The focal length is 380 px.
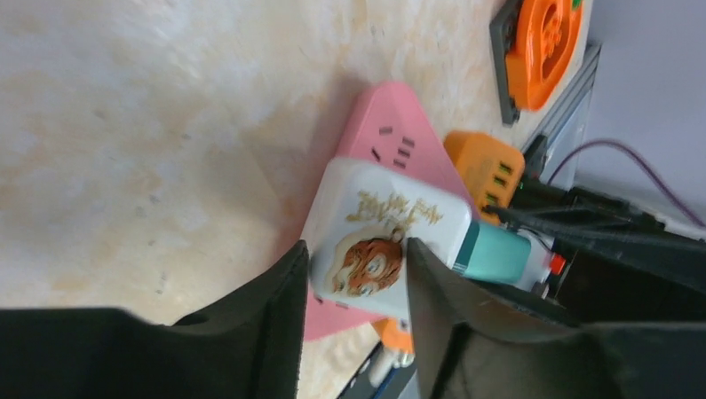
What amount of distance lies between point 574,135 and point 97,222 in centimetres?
72.5

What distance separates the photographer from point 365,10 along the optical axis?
0.21 m

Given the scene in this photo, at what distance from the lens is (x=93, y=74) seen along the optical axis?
0.13 meters

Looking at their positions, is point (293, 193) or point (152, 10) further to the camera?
point (293, 193)

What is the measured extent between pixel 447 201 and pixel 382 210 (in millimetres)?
28

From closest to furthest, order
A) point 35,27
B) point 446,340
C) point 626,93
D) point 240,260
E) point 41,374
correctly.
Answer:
point 41,374 < point 446,340 < point 35,27 < point 240,260 < point 626,93

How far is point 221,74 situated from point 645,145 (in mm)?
762

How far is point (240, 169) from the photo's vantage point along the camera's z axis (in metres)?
0.18

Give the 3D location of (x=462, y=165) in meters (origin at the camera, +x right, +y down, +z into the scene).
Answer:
(0.072, -0.022, 0.251)

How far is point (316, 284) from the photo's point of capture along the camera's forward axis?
0.15 m

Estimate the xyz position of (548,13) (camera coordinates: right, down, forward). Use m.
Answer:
(0.172, -0.164, 0.331)

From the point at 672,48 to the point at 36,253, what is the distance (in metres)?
0.74

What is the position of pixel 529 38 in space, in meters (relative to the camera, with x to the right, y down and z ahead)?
(0.150, -0.137, 0.320)

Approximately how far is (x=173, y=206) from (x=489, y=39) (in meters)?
0.29

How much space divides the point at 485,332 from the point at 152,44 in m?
0.14

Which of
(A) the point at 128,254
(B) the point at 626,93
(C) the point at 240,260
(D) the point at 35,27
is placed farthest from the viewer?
(B) the point at 626,93

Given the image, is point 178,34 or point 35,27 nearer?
point 35,27

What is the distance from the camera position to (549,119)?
0.53 m

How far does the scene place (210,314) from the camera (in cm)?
7.9

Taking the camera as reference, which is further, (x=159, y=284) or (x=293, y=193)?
(x=293, y=193)

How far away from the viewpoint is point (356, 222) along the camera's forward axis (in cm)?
14.5

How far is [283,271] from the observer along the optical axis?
11.0cm

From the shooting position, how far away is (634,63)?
1.912ft
